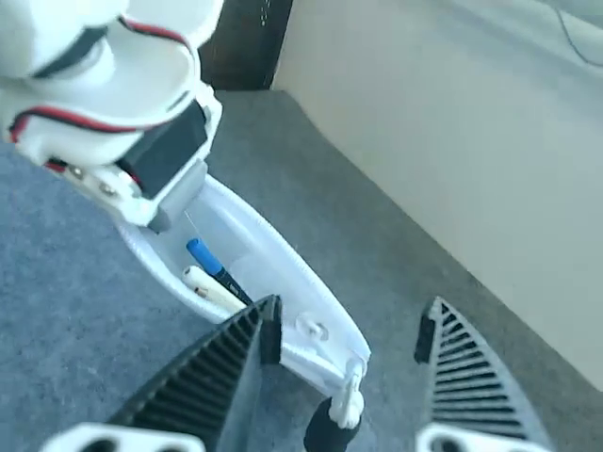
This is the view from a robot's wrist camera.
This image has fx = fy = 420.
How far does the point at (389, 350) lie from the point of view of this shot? 37.7 centimeters
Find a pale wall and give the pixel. (470, 141)
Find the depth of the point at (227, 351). 10.2 centimeters
